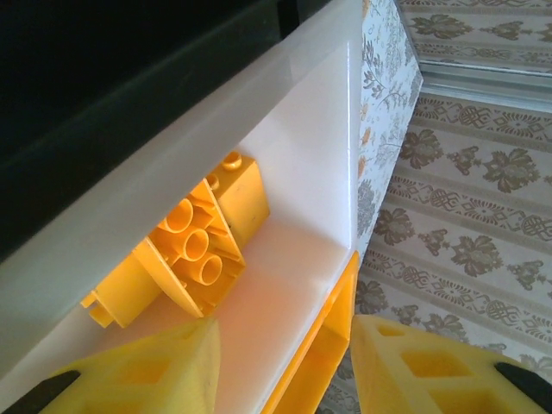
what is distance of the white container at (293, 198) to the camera ~0.16 meters
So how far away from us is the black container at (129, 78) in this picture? ~0.05 meters
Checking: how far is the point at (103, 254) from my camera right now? ~0.05 meters
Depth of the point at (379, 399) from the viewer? ~0.07 meters
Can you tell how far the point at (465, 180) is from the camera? ~0.54 meters
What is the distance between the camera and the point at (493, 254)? ~0.52 meters
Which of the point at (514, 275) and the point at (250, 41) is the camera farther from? the point at (514, 275)
